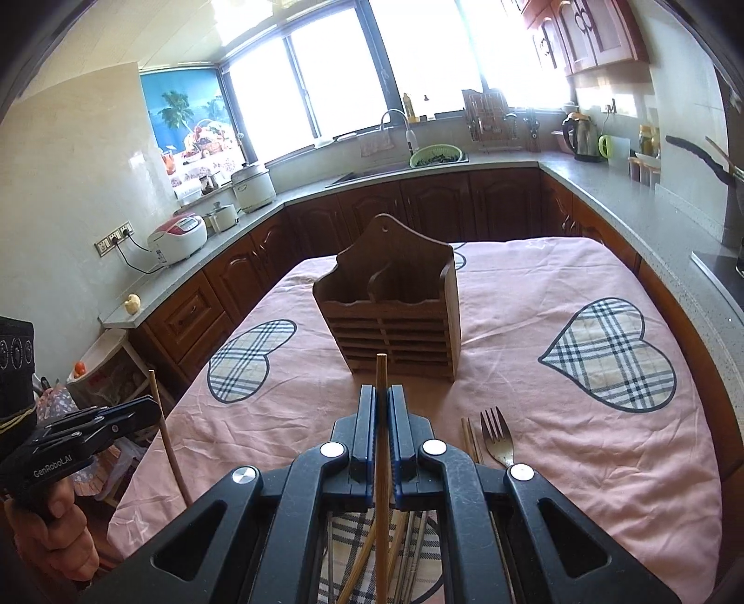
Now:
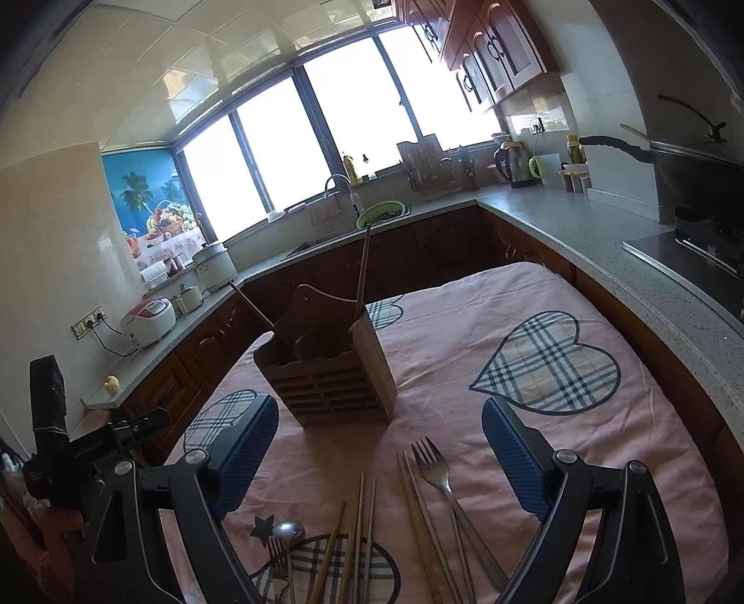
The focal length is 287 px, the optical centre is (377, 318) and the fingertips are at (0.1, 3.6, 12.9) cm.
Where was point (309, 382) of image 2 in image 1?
[376, 326]
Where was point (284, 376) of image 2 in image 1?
[347, 315]
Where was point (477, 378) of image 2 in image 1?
[546, 351]
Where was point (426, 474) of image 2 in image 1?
[490, 448]
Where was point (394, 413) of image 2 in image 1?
[458, 372]
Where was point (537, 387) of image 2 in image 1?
[604, 375]
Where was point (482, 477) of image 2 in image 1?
[547, 461]
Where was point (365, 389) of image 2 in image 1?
[440, 343]
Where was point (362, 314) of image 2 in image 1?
[449, 260]
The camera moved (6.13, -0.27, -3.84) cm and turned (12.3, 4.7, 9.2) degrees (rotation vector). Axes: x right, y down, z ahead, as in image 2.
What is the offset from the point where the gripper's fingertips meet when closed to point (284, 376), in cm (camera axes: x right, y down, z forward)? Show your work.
In image 1: (347, 315)
Lens distortion: too large to triangulate
Estimated depth ≈ 32.8 cm
Right of the camera ≈ -11.2 cm
Down from the camera ≈ 7.0 cm
Offset = (right, down, depth) - fingertips = (-11.2, 7.0, 32.8) - (0.1, 3.6, 12.9) = (-11.3, 3.4, 19.9) cm
Between the fingers? no
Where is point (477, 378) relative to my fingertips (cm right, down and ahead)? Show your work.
In image 1: (546, 351)
Lens distortion: too large to triangulate
Estimated depth ≈ 34.2 cm
Right of the camera ≈ 12.6 cm
Down from the camera ≈ 7.6 cm
Offset = (right, down, depth) - fingertips = (12.6, 7.6, 34.2) - (0.1, 3.6, 12.9) = (12.5, 4.0, 21.3) cm
Between the fingers? no
